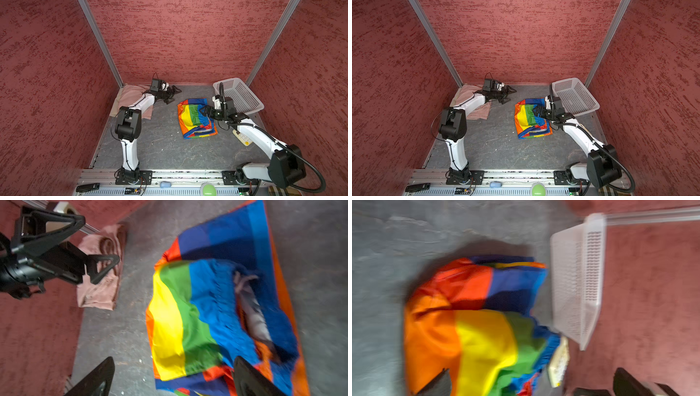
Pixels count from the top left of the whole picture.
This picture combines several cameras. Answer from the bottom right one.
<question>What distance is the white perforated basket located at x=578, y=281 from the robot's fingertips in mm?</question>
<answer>343 mm</answer>
